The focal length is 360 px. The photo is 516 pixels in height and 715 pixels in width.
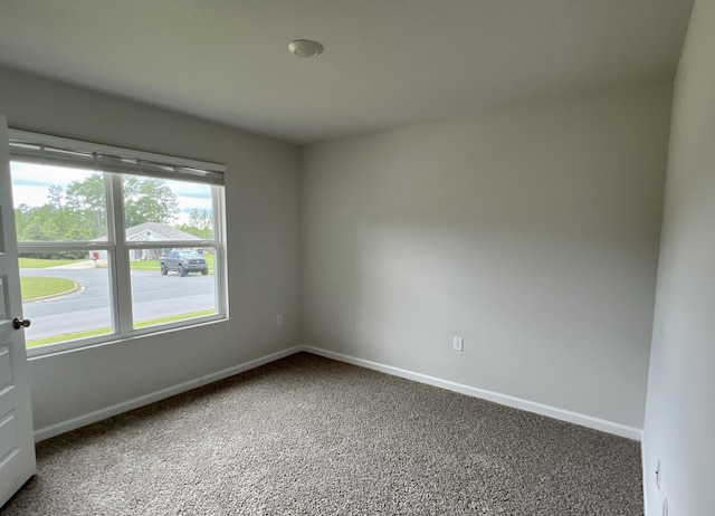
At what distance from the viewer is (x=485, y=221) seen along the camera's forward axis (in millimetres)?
2982

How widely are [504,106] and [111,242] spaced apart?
126 inches

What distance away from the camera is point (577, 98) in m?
2.54

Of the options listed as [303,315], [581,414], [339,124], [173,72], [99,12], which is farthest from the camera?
[303,315]

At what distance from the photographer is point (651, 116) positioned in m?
2.30

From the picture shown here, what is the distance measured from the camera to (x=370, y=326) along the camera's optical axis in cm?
376

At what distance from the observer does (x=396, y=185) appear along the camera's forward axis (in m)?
3.47

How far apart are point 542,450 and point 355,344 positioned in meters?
2.01

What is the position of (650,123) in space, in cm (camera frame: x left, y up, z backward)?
(-188, 86, -231)

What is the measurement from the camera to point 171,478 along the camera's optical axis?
2045mm

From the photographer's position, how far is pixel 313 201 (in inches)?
162

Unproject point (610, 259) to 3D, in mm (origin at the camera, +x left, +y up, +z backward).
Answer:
(-1745, -12, -2482)

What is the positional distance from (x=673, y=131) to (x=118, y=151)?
3644 mm

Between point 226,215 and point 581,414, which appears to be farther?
point 226,215

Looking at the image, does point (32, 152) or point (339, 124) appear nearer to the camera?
point (32, 152)

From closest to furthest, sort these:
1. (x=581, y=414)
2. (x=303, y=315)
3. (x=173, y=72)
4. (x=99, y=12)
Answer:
(x=99, y=12) → (x=173, y=72) → (x=581, y=414) → (x=303, y=315)

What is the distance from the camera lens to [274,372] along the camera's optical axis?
11.9 ft

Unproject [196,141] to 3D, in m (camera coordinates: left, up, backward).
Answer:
(1.42, 1.03, -3.17)

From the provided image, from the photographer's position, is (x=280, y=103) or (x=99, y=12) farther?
(x=280, y=103)

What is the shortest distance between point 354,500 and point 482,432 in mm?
1100

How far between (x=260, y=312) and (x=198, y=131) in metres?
1.86

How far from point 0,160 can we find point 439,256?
117 inches

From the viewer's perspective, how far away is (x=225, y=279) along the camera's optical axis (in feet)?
11.5
